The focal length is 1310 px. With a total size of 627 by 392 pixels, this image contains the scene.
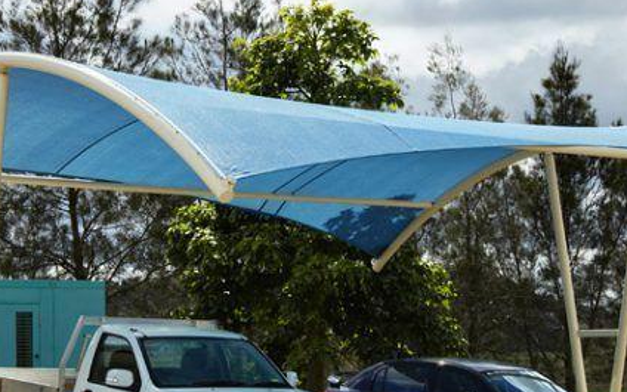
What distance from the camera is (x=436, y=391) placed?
15170 mm

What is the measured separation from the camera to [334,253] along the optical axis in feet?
70.8

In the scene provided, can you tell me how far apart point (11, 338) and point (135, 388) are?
266 inches

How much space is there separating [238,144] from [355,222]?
8120 mm

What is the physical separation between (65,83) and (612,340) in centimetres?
2435

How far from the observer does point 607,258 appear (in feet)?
113

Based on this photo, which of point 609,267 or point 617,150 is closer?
point 617,150

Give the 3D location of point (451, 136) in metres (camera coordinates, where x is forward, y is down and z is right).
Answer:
(13.99, -0.63, 1.48)

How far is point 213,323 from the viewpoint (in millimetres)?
14092

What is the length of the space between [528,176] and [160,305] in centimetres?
1025

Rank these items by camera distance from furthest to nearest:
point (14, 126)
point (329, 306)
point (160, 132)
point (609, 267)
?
point (609, 267) → point (329, 306) → point (14, 126) → point (160, 132)

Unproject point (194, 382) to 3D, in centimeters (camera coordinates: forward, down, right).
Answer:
(1251, 179, -115)

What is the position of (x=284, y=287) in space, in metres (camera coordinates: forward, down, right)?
(20.96, 1.47, -0.46)

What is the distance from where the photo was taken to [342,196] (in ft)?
56.2

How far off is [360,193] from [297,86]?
5.29 metres

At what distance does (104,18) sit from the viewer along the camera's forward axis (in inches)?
1219

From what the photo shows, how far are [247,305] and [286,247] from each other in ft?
4.00

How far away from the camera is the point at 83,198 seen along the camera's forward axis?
31.3m

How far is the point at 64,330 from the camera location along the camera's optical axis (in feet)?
62.5

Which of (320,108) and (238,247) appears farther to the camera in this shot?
(238,247)

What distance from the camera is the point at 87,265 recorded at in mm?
31441

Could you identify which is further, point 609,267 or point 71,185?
point 609,267

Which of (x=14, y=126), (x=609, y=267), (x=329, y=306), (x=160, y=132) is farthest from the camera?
(x=609, y=267)
